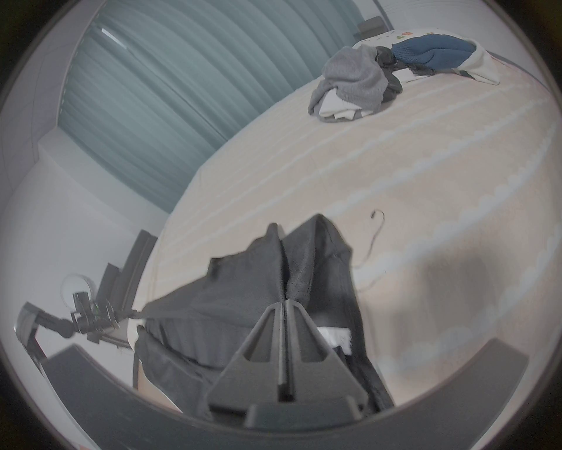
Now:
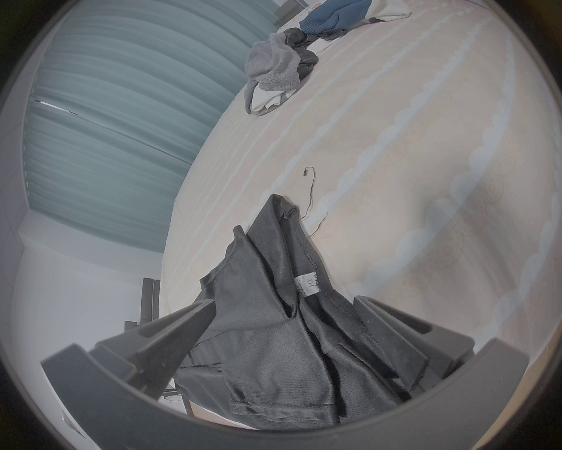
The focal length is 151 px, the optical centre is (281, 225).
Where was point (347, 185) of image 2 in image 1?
[416, 252]
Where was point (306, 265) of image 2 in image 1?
[344, 321]
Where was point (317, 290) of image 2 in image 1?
[349, 352]
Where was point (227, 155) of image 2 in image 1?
[274, 148]
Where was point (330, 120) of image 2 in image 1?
[411, 166]
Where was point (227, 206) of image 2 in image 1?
[260, 205]
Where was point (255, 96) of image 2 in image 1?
[327, 100]
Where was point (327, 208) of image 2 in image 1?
[388, 268]
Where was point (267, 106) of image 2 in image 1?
[336, 116]
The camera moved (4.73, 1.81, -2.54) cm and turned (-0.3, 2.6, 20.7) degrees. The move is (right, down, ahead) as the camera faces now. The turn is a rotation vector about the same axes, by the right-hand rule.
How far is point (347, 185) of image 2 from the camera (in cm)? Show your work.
Same point in image 1: (416, 252)
Lens distortion: too large to triangulate
Depth ≈ 12.8 cm
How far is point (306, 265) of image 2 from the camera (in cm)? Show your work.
Same point in image 1: (344, 321)
Lens distortion: too large to triangulate
Depth ≈ 13.2 cm
